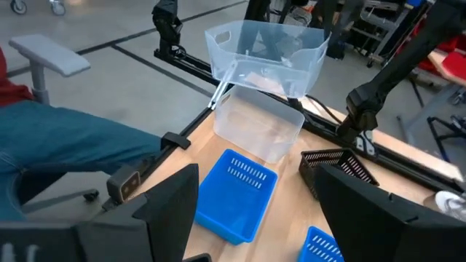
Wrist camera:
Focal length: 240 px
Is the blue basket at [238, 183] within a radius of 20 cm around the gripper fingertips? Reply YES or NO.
NO
